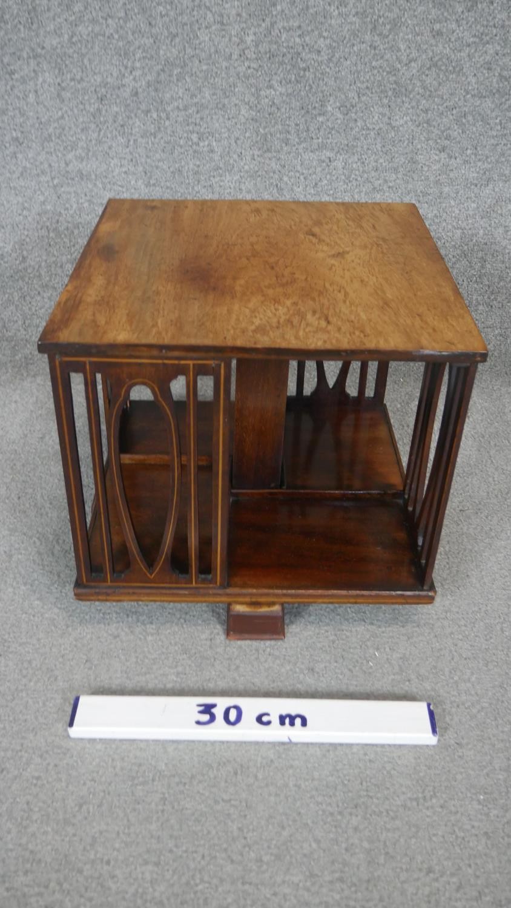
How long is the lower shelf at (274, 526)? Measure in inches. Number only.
11.4
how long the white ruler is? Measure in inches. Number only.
11.7
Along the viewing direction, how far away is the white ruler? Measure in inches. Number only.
42.5
